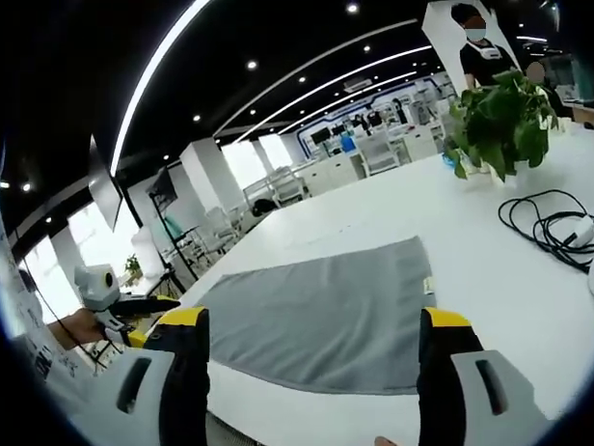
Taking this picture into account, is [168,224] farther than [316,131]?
No

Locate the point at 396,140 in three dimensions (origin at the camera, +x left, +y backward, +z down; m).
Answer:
(-1.357, -2.406, -1.137)

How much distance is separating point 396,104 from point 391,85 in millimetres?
751

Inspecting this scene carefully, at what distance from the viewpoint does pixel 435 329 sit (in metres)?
0.069

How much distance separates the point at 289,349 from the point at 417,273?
0.264 meters

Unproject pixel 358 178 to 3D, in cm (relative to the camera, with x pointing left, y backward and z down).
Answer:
(-87.2, -279.0, -64.4)

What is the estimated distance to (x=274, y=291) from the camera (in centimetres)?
50.7

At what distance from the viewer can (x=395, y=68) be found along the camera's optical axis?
4.456 m

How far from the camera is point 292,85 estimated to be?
4.192m

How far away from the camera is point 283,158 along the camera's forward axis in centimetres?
571.4

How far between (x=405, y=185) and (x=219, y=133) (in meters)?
5.587

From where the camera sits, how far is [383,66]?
4.367m

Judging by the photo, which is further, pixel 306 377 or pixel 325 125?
pixel 325 125

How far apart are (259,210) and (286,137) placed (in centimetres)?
365.8

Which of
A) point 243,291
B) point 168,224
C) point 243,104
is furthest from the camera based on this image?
point 243,104

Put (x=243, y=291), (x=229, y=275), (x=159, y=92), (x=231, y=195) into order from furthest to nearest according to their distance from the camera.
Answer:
(x=231, y=195), (x=159, y=92), (x=229, y=275), (x=243, y=291)

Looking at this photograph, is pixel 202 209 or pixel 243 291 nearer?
pixel 243 291

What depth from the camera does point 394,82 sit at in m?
4.758

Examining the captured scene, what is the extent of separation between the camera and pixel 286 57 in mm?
2859

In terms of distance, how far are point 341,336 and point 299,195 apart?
119.24 inches

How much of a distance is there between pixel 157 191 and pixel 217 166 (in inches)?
119.88

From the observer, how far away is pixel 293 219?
103.7 centimetres

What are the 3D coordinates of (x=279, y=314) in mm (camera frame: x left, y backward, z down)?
(40, -410, 197)
